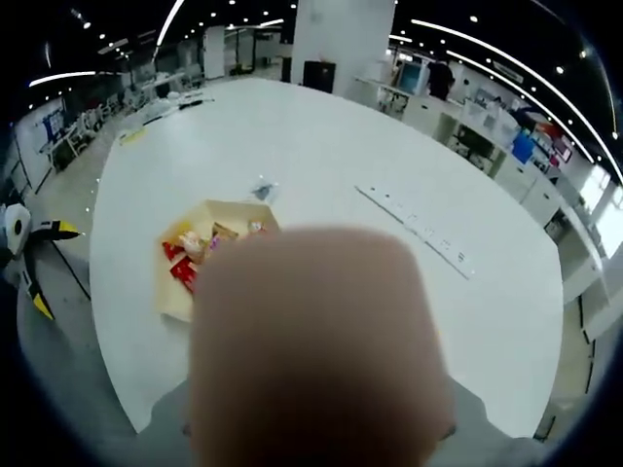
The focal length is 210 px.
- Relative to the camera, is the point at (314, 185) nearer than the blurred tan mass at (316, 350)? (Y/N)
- N
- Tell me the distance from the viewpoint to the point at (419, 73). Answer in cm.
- 146.3 centimeters
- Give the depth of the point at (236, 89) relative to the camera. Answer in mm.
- 1013 millimeters
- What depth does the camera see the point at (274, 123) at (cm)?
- 61.4 centimeters
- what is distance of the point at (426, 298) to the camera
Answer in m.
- 0.259 meters
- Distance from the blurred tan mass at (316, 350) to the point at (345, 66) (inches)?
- 117.0 inches
